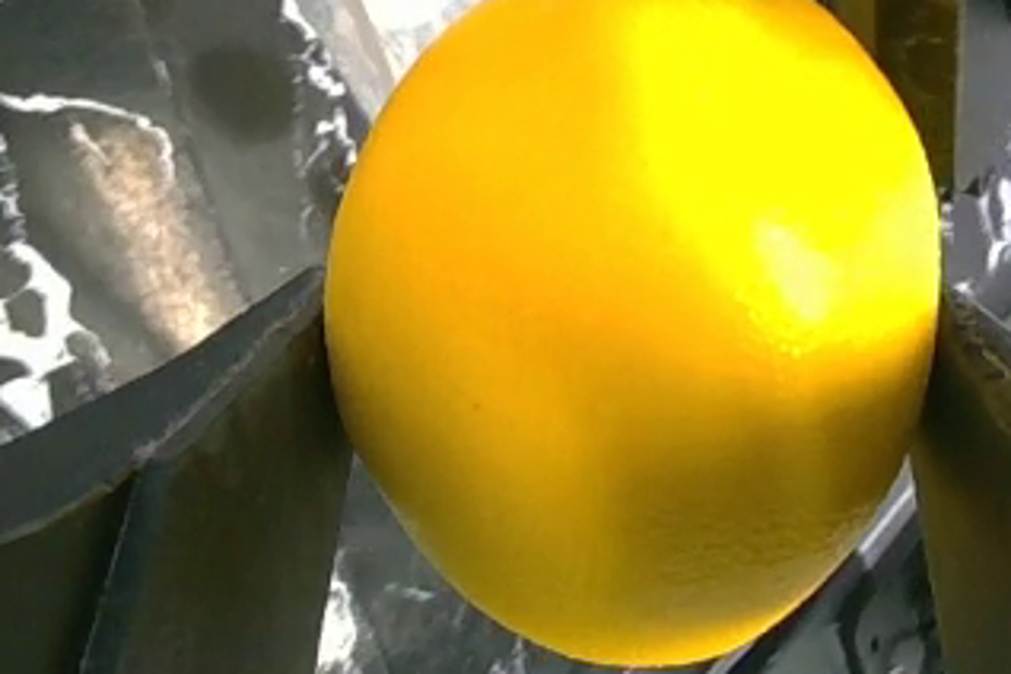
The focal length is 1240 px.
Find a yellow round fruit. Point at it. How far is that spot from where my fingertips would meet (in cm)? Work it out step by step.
Where the fingertips would meet: at (637, 322), depth ≈ 14.9 cm
Yellow round fruit: at (631, 290), depth ≈ 10.7 cm
Ahead = object depth - fingertip depth = 10.7 - 14.9 = -4.2 cm
Right of the fingertips ≈ 0.0 cm
Down from the fingertips ≈ -0.8 cm
Straight-line distance = √(ahead² + right² + down²) = √((-4.2)² + 0.0² + (-0.8)²) = 4.3 cm
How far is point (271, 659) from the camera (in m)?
0.11
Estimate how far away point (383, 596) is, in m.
0.31
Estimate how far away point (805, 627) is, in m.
0.44
